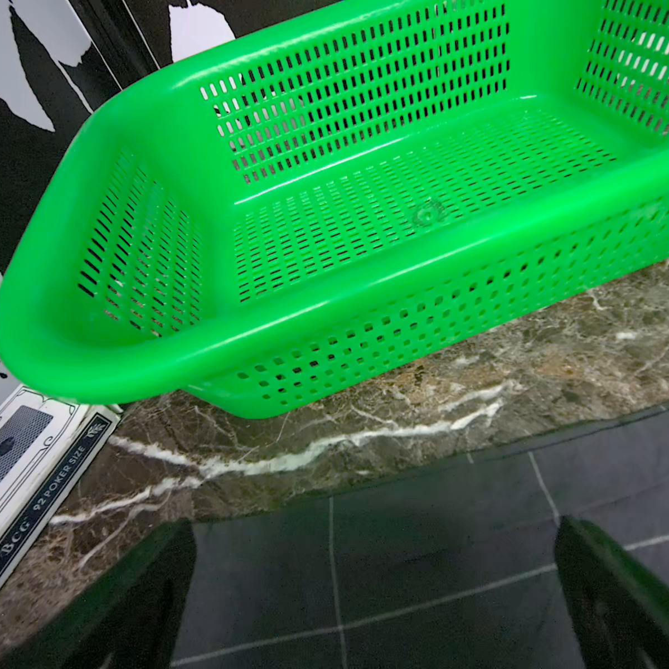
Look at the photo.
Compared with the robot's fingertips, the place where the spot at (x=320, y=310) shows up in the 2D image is higher.
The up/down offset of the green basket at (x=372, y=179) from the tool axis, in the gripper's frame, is 2 inches up.
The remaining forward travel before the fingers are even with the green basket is 10 inches.
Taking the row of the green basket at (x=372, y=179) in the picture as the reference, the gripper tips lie below it.
